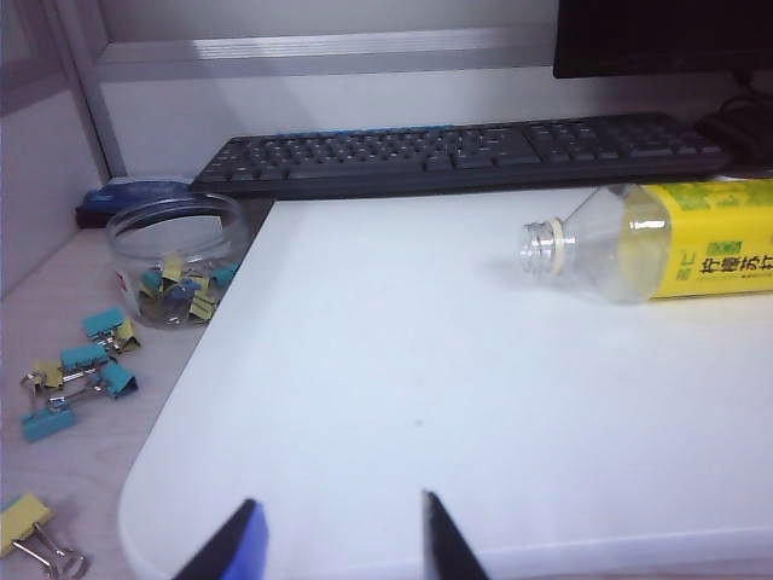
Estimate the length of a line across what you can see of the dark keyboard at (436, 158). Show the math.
True span: about 43.3 cm
Opposite edges: (201, 172), (713, 143)
Span in the image = sqrt((713 - 201)^2 + (172 - 143)^2) = 513 px
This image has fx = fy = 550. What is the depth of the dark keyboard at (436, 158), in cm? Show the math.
Distance from the camera = focal length * true span / span in the image = 550 * 43.3 / 513 = 46.4 cm
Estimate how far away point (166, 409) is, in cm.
26.0
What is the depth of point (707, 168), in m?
0.445
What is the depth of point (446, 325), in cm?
30.6
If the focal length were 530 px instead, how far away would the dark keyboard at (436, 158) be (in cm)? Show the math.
Distance from the camera = focal length * true span / span in the image = 530 * 43.3 / 513 = 44.7 cm
